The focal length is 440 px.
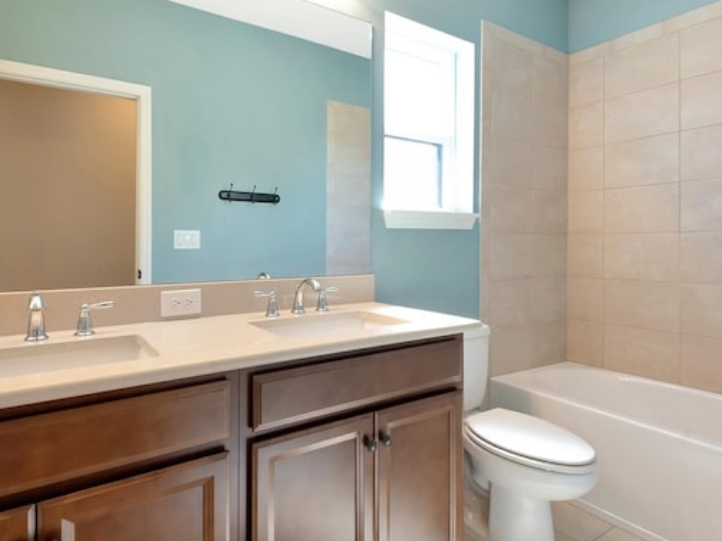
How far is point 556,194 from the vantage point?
2652mm

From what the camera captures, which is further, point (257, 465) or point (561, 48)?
point (561, 48)

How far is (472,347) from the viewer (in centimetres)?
192

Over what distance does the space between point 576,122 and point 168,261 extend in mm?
2407

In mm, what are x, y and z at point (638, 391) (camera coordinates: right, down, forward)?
(1404, 613, 2410)

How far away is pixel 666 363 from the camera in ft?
7.78

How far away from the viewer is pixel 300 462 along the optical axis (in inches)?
42.9

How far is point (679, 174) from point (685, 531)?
156 centimetres

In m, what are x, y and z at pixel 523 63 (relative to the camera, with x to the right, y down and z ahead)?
(0.86, -1.11, 2.42)

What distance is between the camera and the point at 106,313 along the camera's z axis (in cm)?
127

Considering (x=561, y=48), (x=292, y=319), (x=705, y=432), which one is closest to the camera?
(x=292, y=319)

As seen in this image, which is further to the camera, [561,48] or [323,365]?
[561,48]

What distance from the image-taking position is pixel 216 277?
1.49 meters

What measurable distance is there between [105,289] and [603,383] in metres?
2.47

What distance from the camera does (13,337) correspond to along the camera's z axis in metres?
1.11

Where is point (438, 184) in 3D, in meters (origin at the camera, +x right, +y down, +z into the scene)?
(0.39, -0.44, 2.31)

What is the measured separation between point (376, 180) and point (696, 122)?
1.57 metres

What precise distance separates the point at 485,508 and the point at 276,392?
1.45 meters

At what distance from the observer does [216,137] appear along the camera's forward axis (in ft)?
4.89

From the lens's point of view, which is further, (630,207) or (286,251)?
(630,207)

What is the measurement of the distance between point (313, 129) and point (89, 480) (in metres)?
1.36

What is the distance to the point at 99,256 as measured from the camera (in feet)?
4.18

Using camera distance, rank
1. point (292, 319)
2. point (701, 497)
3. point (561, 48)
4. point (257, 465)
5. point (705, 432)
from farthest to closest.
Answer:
point (561, 48), point (705, 432), point (701, 497), point (292, 319), point (257, 465)
